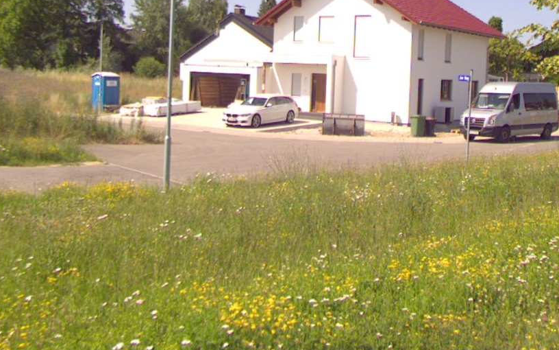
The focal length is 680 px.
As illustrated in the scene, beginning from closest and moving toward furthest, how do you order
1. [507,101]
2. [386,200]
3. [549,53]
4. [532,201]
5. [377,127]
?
[532,201]
[386,200]
[549,53]
[507,101]
[377,127]

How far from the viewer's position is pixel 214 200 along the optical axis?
10.3 m

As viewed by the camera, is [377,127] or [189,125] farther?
[377,127]

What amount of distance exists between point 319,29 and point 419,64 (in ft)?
20.0

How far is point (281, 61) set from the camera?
127 feet

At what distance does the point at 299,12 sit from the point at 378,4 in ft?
17.0

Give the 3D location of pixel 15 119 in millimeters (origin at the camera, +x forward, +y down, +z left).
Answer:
(21408, -1691, 8190)

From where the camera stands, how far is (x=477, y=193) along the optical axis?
10.7 metres

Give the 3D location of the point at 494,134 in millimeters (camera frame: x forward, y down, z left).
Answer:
(28591, -1648, -9174)

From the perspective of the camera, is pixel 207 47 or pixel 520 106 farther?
pixel 207 47

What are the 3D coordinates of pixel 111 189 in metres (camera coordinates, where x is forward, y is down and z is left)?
(11.79, 0.22, 2.84)

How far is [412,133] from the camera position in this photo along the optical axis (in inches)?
1275

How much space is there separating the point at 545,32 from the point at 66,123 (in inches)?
630

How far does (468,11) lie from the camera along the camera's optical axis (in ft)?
137

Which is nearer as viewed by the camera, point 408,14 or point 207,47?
point 408,14

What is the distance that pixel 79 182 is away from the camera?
45.1ft

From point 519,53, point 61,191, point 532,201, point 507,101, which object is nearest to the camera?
point 532,201

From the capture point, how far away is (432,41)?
116 feet

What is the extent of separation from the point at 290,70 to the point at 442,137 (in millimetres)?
11802

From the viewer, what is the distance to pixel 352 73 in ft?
118

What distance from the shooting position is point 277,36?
38.8 meters

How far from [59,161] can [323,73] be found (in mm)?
22643

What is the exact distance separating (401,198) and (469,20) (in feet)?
104
